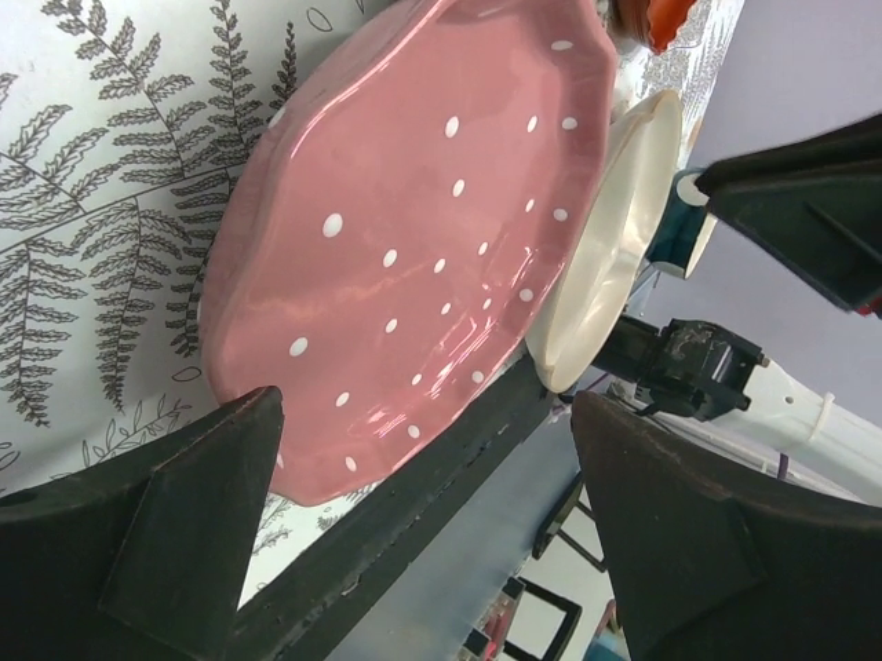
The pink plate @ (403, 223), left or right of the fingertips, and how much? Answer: 0.8 cm left
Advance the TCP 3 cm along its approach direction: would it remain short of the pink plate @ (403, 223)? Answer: Yep
